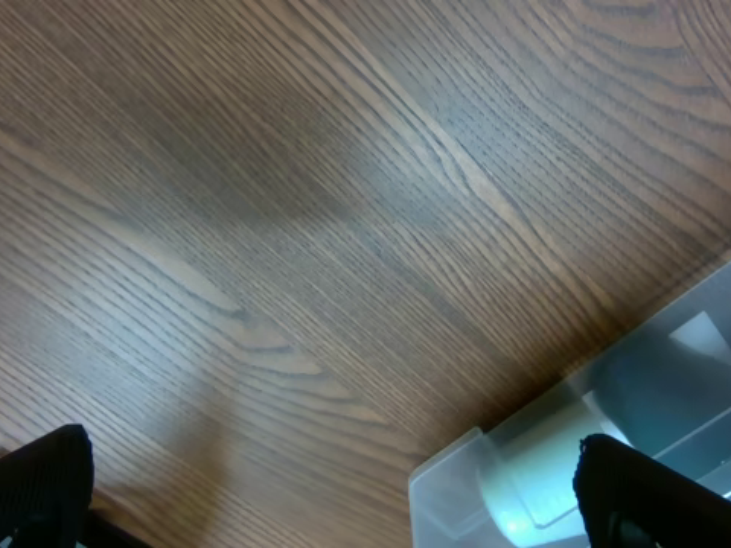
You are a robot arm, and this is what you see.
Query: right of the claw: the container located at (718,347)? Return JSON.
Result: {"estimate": true}
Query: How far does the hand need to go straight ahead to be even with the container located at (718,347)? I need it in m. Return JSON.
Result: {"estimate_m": 0.206}
